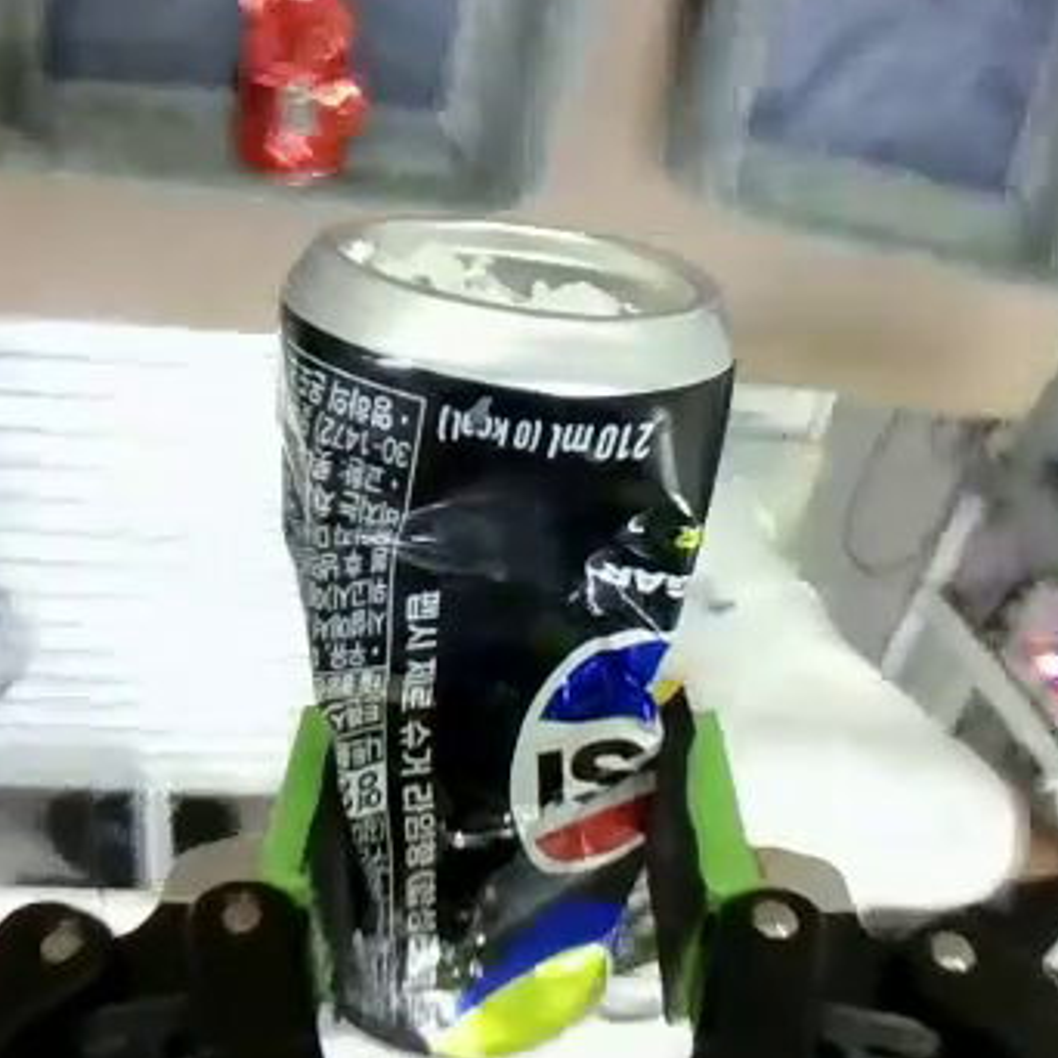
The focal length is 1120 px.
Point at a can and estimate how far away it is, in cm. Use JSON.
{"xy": [502, 391], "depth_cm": 10.4}
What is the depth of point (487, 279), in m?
0.11
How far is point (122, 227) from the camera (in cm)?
57.1
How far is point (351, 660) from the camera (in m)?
0.12
